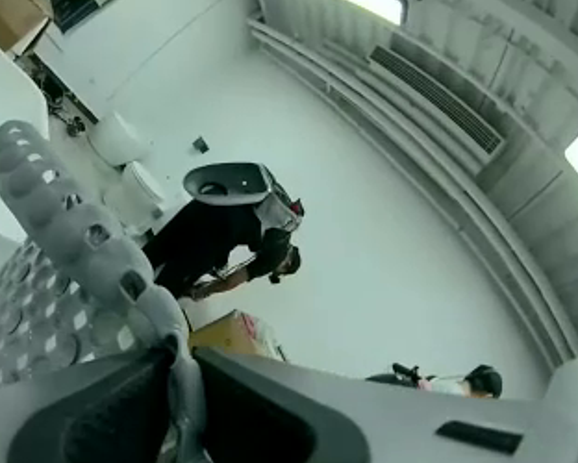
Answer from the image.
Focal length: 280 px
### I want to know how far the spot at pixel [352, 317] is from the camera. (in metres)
Roughly 2.424 metres.

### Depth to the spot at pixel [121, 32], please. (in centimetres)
Roughly 232.4 centimetres.

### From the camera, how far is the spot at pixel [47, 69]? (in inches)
Roughly 69.0 inches.

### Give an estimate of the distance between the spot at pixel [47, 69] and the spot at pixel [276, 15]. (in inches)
Roughly 115.6 inches.

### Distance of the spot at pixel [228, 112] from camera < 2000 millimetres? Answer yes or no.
No.

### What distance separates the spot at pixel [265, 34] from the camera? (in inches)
Roughly 128.6 inches.

